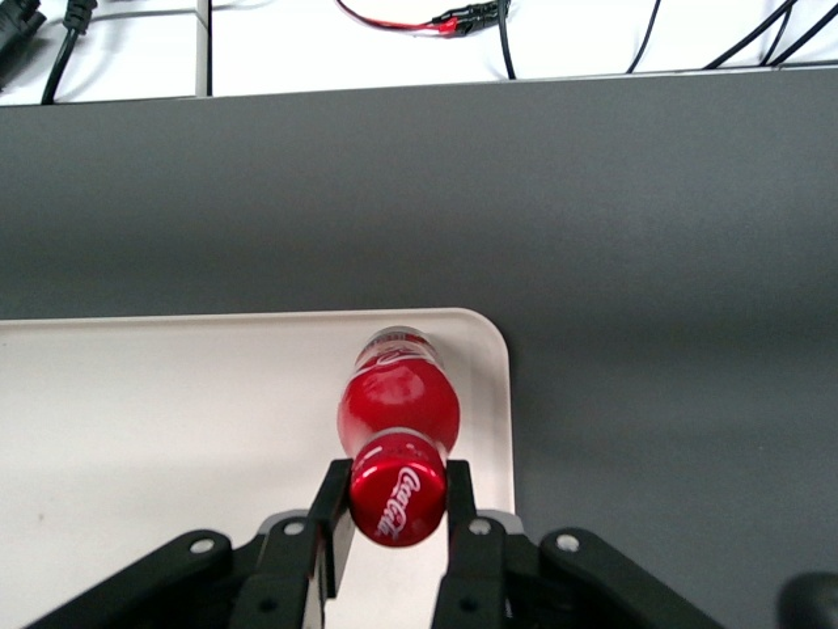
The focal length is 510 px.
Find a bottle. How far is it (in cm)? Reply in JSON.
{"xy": [400, 405], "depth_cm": 17.2}
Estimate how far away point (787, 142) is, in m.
0.35
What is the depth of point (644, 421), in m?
0.33
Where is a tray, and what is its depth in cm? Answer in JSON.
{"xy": [155, 429], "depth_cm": 33.2}
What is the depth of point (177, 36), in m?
0.38
